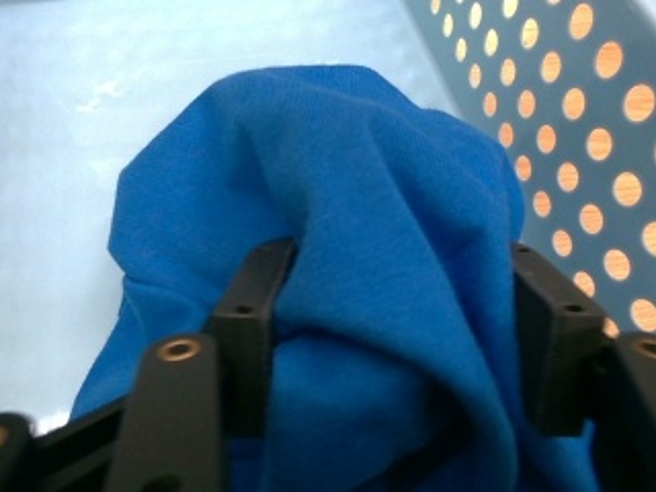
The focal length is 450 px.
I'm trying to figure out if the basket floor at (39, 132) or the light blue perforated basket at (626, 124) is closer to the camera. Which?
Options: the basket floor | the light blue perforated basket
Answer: the light blue perforated basket
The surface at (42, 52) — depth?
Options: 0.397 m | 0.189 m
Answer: 0.189 m
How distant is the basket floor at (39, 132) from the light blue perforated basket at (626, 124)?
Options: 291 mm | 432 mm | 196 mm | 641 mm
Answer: 196 mm
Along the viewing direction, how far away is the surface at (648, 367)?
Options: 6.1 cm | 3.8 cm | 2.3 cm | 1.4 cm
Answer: 6.1 cm
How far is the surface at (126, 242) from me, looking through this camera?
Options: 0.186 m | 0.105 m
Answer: 0.105 m
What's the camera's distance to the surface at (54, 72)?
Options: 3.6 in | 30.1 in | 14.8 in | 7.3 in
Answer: 7.3 in
